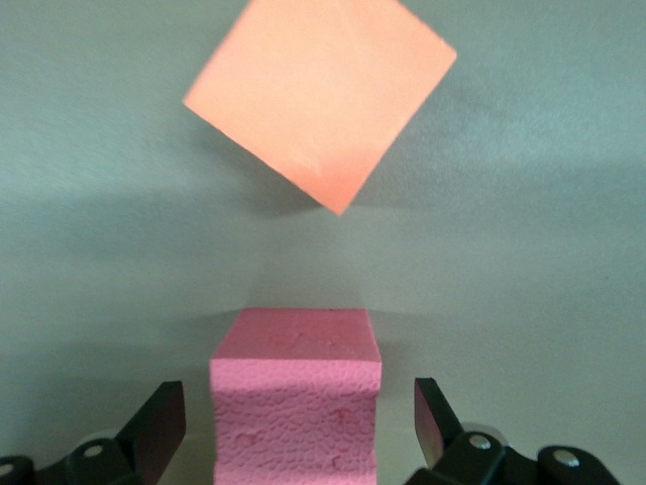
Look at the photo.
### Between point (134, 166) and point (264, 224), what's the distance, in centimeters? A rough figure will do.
roughly 7cm

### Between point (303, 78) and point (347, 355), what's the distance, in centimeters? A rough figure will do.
roughly 9cm

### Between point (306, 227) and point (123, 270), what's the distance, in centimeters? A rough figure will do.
roughly 9cm

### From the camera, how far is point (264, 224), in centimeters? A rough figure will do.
It's 18cm away.

